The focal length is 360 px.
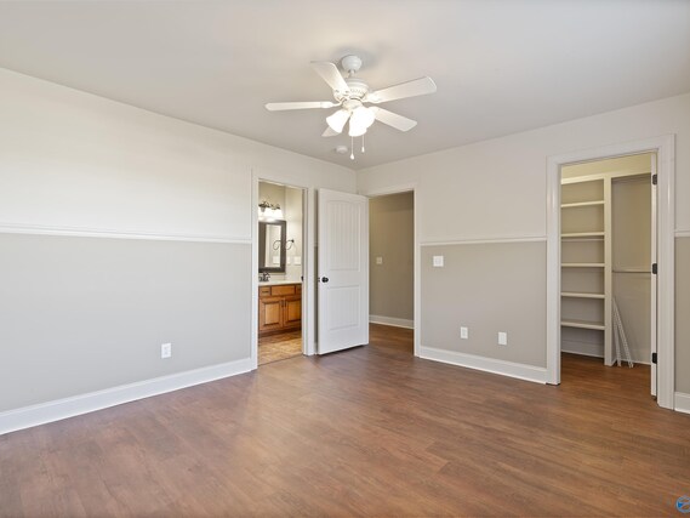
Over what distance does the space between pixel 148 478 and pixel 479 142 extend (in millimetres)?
4012

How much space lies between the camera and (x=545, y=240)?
11.3 feet

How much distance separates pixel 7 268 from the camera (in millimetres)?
2476

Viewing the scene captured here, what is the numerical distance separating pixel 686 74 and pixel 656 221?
3.53 feet

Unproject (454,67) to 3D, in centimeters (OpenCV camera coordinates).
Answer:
(74, -129, 241)

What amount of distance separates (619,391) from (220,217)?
159 inches

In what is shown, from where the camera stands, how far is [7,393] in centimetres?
245

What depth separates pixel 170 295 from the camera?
3256 millimetres

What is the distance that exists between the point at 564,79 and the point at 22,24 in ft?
11.3

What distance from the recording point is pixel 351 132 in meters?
2.50

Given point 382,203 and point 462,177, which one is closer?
point 462,177

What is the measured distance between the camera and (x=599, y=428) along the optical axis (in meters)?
2.46

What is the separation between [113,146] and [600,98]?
3950 mm

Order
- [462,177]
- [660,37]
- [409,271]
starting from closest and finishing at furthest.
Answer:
[660,37] → [462,177] → [409,271]

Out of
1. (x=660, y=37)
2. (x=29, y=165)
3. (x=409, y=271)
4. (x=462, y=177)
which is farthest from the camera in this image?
(x=409, y=271)

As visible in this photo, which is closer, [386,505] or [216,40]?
[386,505]

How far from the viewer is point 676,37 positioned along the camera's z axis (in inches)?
81.3

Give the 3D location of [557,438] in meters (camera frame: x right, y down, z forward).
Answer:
(1.39, 1.17, 2.33)

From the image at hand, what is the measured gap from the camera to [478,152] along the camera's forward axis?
3907 mm

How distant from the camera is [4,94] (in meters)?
2.48

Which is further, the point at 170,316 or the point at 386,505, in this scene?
the point at 170,316

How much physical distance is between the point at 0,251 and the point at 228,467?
6.94ft

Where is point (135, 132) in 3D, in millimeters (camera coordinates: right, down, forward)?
(-1775, -1069, 3063)
